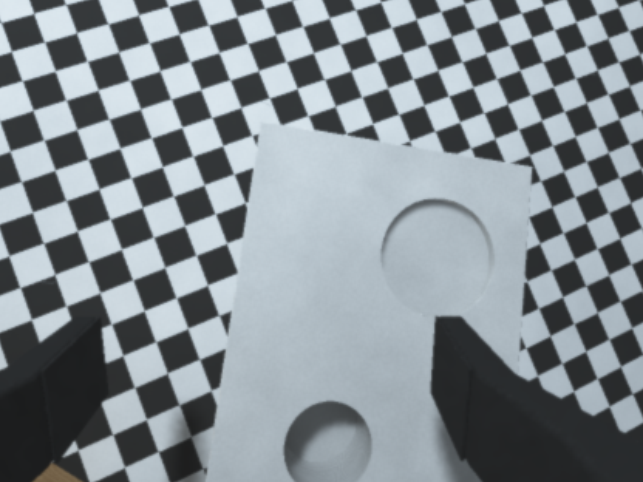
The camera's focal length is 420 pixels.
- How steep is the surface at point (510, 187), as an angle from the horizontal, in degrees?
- 0°
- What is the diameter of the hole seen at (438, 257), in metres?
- 0.042 m
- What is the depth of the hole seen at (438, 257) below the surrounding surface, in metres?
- 0.004 m
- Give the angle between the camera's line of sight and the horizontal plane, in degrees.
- 81°
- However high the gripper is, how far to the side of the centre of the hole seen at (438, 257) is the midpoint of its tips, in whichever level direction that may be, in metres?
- 0.064 m
